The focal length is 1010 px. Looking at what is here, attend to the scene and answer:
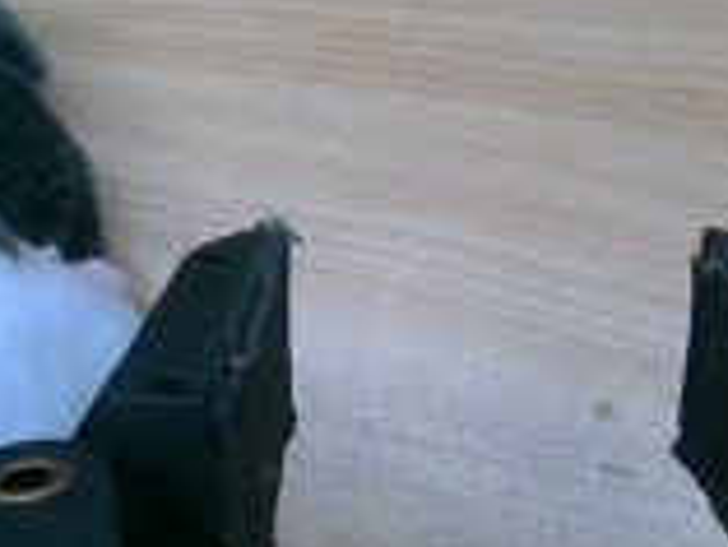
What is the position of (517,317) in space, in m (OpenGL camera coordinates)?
(0.023, -0.007, -0.148)

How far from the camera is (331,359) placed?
147 millimetres

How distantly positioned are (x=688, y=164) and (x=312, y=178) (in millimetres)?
61

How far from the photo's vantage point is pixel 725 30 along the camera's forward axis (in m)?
0.178

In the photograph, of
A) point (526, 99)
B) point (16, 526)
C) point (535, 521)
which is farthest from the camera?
point (526, 99)

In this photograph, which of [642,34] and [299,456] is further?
[642,34]

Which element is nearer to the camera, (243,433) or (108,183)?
(243,433)

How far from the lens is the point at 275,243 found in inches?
4.00

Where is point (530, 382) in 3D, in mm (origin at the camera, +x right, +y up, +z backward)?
(24, -15, -141)

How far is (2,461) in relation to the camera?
7.1cm

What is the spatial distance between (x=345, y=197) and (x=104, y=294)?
72 mm

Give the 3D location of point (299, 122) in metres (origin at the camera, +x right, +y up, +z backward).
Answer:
(-0.011, 0.026, -0.177)

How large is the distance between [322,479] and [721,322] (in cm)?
6.2

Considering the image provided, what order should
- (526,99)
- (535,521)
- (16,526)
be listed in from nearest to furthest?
(16,526), (535,521), (526,99)

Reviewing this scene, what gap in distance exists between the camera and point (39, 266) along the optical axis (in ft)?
0.355

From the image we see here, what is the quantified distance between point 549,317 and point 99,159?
3.28 inches

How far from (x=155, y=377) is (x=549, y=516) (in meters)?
0.070

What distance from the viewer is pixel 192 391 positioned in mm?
75

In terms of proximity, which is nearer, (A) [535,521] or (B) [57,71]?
(A) [535,521]

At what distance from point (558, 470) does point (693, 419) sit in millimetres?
35

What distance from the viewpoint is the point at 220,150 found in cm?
17.5

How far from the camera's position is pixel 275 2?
0.196 metres

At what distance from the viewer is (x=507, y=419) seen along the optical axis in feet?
0.453
